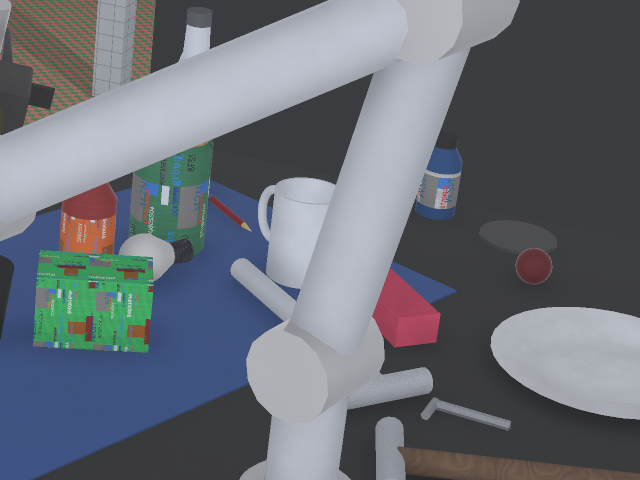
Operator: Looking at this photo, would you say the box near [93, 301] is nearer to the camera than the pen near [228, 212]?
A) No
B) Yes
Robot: B
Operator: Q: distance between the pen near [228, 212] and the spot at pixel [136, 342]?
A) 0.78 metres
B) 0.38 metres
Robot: B
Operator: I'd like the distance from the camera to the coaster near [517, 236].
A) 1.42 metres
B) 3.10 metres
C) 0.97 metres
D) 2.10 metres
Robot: D
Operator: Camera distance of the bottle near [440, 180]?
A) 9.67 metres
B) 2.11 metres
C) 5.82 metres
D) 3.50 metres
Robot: B
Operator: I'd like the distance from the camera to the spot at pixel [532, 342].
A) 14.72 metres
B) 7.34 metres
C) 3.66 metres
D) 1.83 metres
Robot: D
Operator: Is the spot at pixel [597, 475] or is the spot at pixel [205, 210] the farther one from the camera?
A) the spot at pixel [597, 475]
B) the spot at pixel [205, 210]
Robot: B
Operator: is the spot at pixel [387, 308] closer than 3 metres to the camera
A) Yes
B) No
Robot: A
